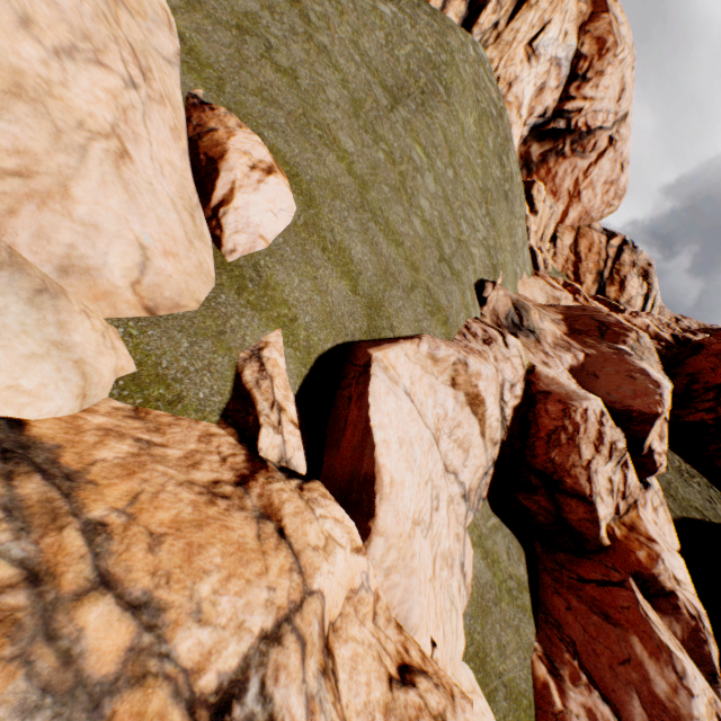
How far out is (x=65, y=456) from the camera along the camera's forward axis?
3371mm

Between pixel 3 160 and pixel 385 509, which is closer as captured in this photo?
pixel 3 160

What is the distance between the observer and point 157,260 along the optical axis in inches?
224

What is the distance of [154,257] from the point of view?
567cm

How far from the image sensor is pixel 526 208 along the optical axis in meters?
37.2

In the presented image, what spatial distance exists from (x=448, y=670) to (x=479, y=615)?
2.58 meters

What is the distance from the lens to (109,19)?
20.4 ft

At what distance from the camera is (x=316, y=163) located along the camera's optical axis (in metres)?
10.3

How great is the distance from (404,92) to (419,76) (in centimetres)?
264

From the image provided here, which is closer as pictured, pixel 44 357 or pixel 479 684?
pixel 44 357

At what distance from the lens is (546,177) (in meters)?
49.3

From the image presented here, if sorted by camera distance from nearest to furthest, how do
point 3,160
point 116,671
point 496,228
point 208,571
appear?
point 116,671 → point 208,571 → point 3,160 → point 496,228

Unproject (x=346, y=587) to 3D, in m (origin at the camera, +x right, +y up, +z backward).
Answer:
(-0.18, -2.94, -4.67)

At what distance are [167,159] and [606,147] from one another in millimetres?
59834

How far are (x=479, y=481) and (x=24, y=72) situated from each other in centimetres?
1399

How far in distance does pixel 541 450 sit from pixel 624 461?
146 inches

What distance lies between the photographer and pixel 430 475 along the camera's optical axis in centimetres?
902

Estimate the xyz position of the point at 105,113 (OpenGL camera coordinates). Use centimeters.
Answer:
(-382, 370, -539)

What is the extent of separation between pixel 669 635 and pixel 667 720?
2486mm

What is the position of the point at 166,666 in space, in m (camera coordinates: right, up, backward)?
(-1.31, -2.06, -2.43)

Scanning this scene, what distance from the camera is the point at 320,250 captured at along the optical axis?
29.8 feet

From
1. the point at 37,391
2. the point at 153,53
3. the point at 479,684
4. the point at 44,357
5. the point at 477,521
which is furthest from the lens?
the point at 477,521

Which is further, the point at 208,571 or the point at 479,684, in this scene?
the point at 479,684
